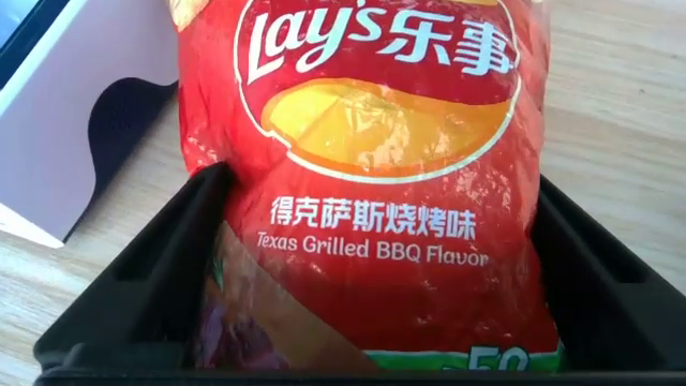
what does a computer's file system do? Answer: It organizes how files are stored and found on a drive.
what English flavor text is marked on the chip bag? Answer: Texas Grilled BBQ Flavor
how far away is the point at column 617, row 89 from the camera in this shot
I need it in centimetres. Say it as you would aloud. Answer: nineteen centimetres
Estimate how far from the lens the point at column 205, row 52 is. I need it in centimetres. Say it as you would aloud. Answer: eleven centimetres
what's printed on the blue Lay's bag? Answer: The bag is red, not blue.
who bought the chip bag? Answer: Can't tell from the photo who bought it.
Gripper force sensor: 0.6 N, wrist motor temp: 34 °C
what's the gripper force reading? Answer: The gripper force reads 0.6 N.
